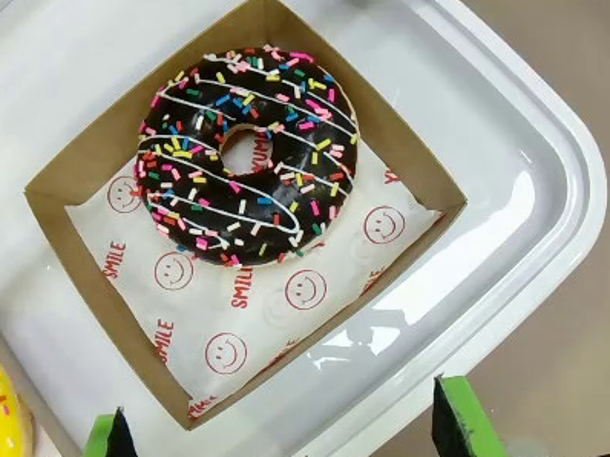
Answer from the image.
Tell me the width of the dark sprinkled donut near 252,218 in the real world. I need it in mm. Around 88 millimetres.
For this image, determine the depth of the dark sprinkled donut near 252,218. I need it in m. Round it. Around 0.21 metres.
